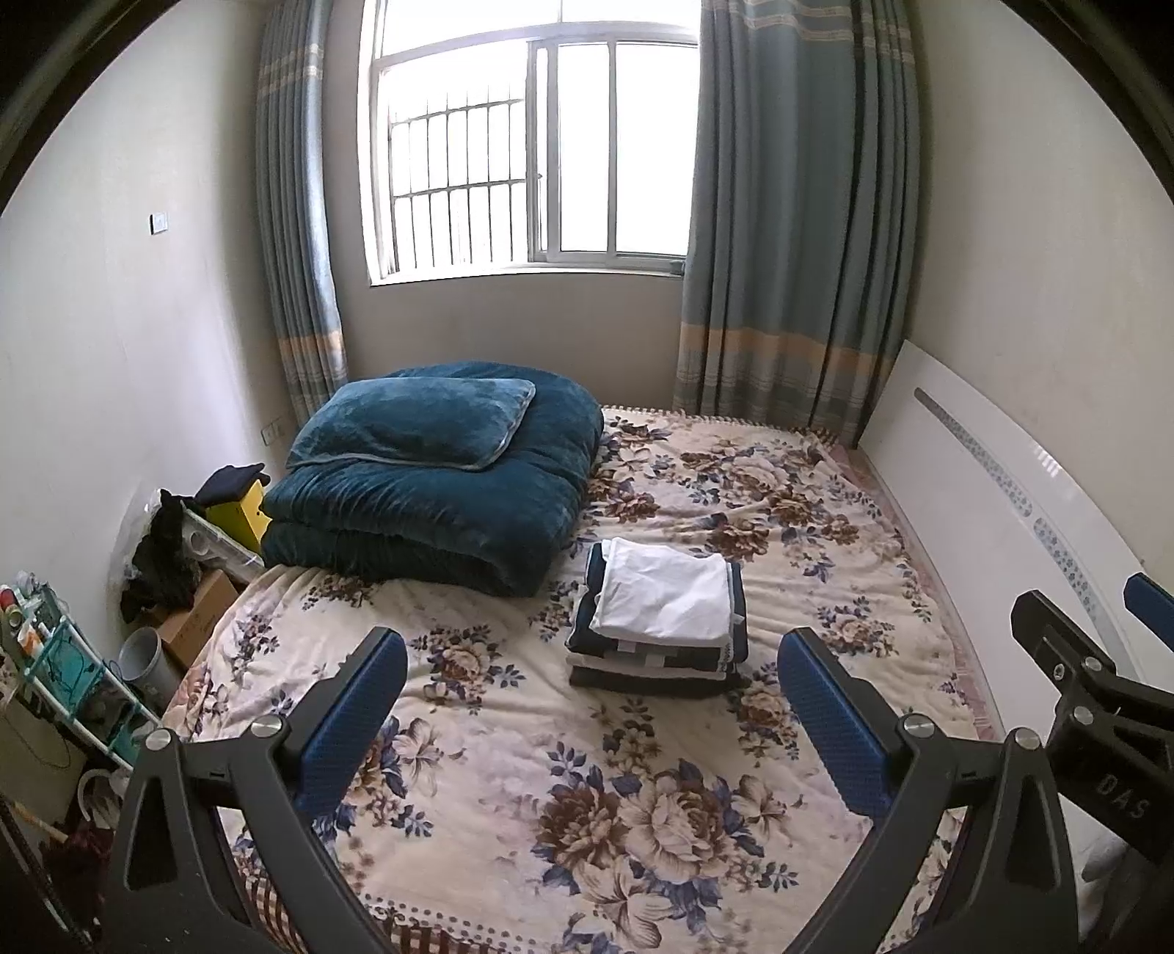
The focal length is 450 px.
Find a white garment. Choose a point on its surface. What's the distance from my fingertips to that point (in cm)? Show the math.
Where the fingertips would meet: pixel (593, 611), depth ≈ 13.1 cm
White garment: pixel (658, 594), depth ≈ 68.9 cm
Ahead = object depth - fingertip depth = 68.9 - 13.1 = 55.8 cm
Right of the fingertips ≈ 10.2 cm
Down from the fingertips ≈ 12.2 cm
Straight-line distance = √(ahead² + right² + down²) = √(55.8² + 10.2² + 12.2²) = 58.0 cm
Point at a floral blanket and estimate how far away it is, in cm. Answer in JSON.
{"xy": [515, 809], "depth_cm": 54.0}
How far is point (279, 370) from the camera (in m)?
1.647
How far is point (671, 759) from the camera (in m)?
0.626
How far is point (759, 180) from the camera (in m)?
1.153
